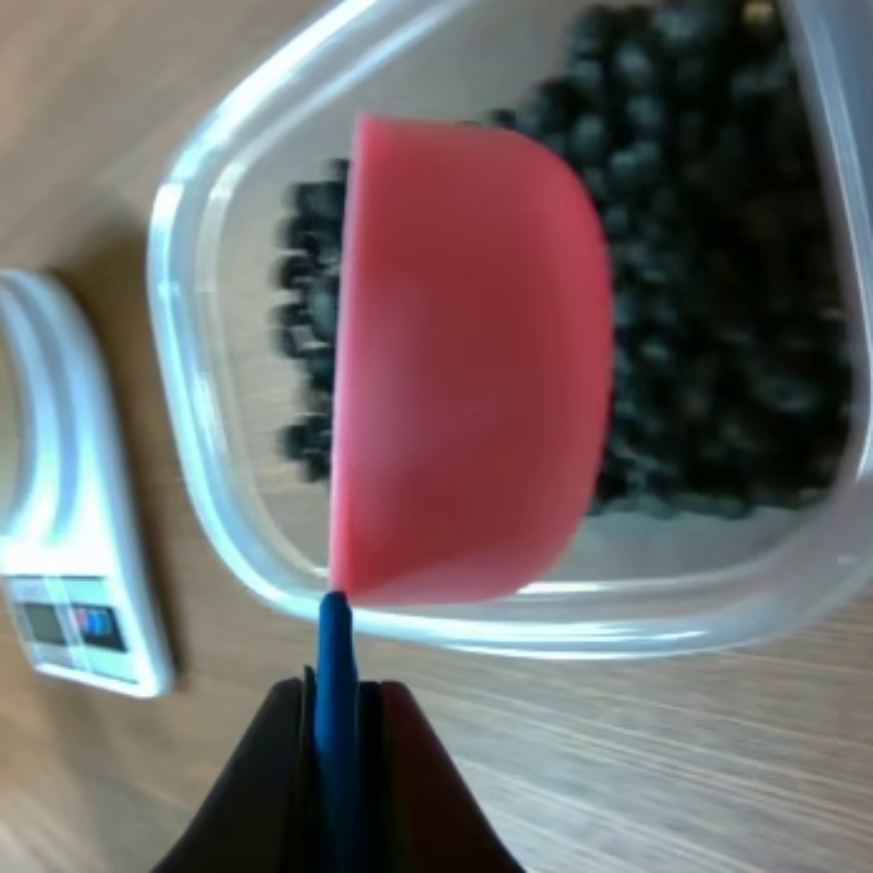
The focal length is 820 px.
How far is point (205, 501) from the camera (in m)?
0.20
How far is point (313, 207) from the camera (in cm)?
19.4
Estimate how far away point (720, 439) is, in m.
0.14
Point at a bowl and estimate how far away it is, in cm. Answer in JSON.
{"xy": [436, 44], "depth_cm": 15.1}
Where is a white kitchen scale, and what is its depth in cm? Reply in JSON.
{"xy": [66, 549], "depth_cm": 40.5}
